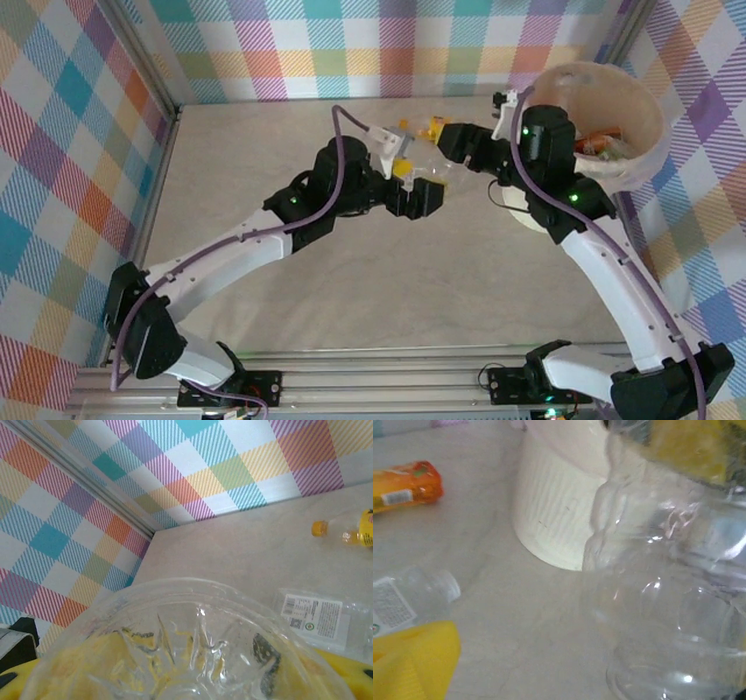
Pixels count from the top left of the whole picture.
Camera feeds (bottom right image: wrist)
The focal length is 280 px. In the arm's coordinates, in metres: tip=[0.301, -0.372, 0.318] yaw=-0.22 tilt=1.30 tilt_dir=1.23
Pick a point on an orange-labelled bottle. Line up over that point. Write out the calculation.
Orange-labelled bottle: pixel (405, 486)
Spot straight below the gripper: (598, 635)
Error right in the picture: about -0.195 m
Error up in the picture: about 0.284 m
Picture right, in the arm's axes = (cos(yaw), sin(yaw)) = (cos(-0.22), sin(-0.22)) = (0.976, -0.218)
Picture up, in the arm's axes = (-sin(yaw), cos(yaw)) = (0.218, 0.976)
Move = error right * picture right + error up * picture up = -0.195 * (0.976, -0.218) + 0.284 * (0.218, 0.976) = (-0.128, 0.320) m
New position = tip + move = (0.301, -0.372) + (-0.128, 0.320) = (0.173, -0.052) m
Distance to move = sqrt((-0.128)^2 + 0.320^2) = 0.345 m
Lined up before moving (within 0.02 m)? 0.345 >= 0.02, so no
